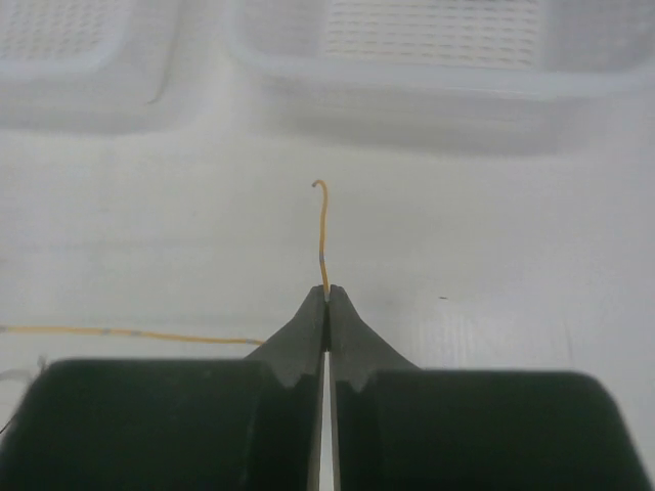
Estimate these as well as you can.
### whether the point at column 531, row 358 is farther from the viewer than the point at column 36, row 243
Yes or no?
no

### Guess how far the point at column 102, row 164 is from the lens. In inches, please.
14.2

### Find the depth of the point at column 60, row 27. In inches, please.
15.6

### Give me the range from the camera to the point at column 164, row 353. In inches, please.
12.5

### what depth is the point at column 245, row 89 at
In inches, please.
14.1

